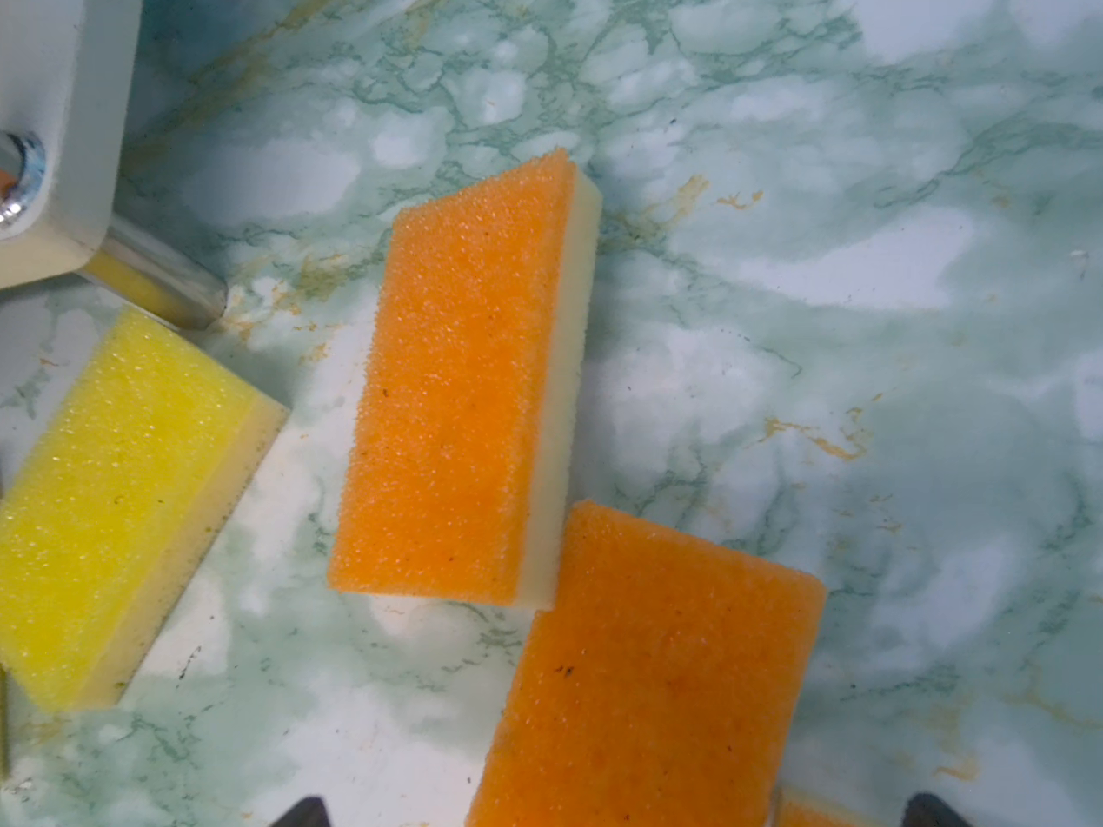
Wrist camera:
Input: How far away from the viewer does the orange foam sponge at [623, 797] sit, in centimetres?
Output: 13.7 cm.
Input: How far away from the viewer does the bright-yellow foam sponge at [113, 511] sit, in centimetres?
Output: 19.2 cm.
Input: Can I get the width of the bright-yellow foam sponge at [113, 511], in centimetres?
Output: 7.2 cm.
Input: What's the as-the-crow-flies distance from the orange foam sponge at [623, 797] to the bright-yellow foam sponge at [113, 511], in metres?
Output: 0.187 m.
